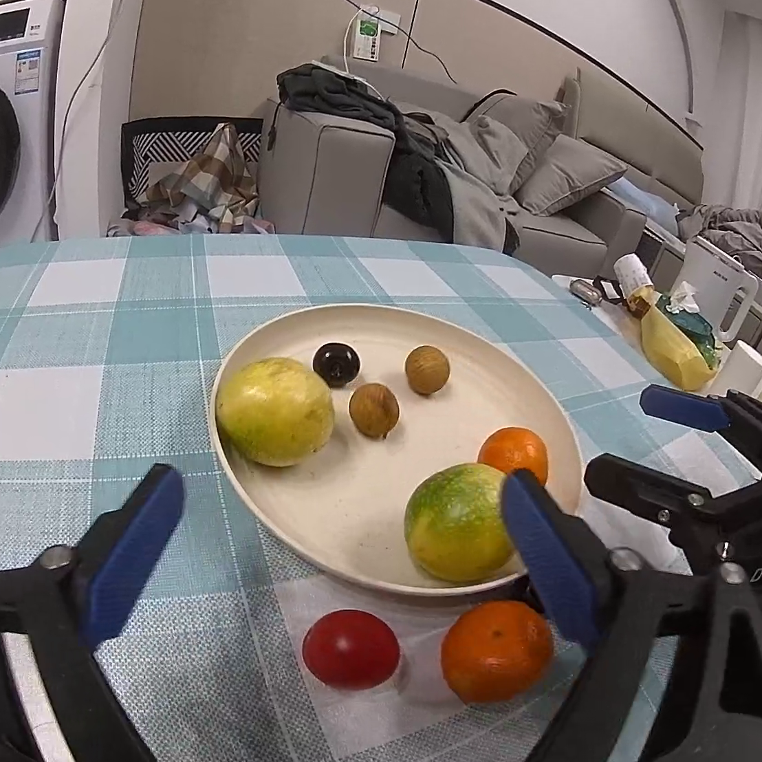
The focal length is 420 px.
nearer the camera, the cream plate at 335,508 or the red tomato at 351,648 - The red tomato
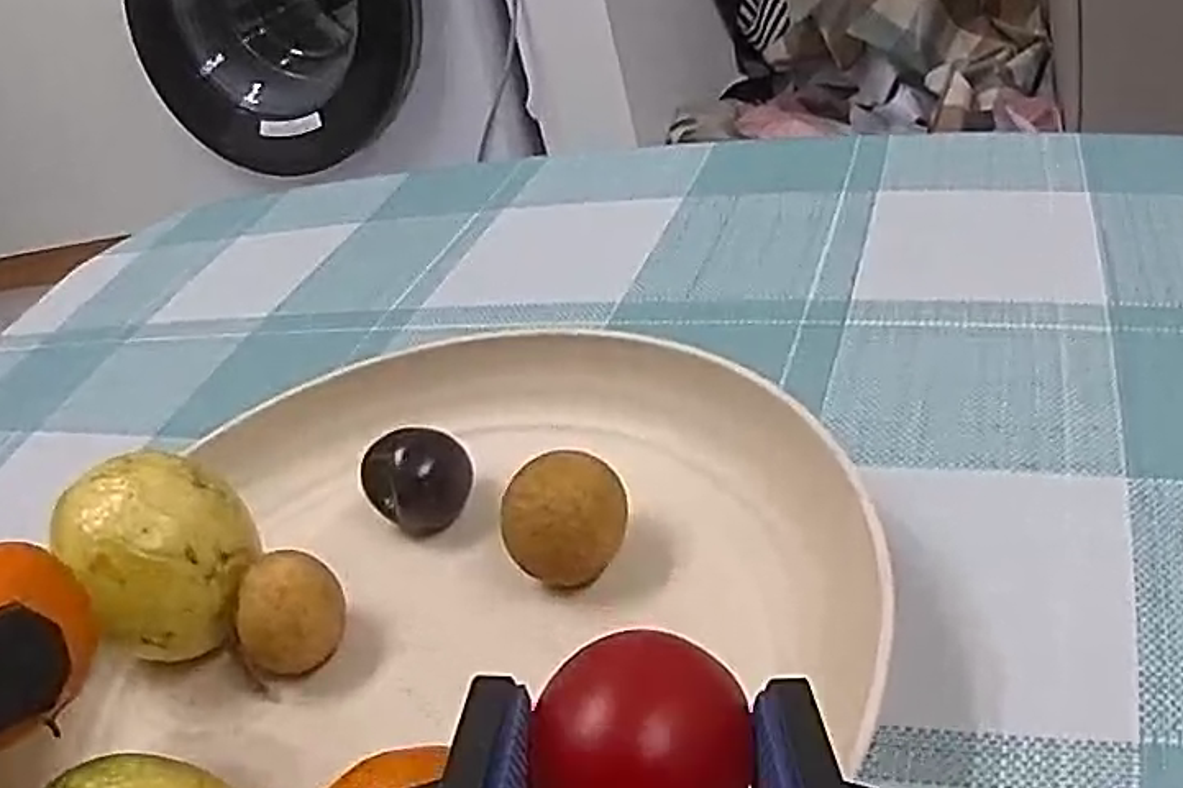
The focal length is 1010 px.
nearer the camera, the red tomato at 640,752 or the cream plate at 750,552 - The red tomato
